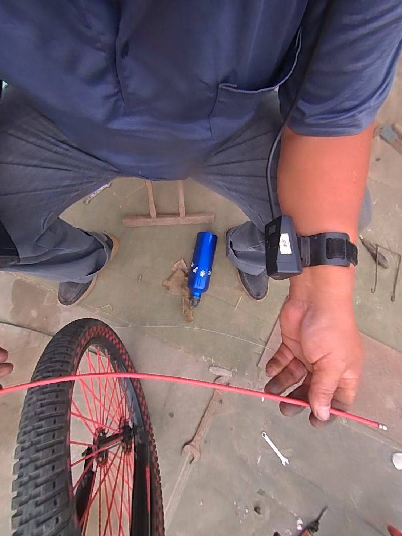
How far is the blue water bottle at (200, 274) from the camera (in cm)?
74.9
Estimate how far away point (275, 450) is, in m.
0.686
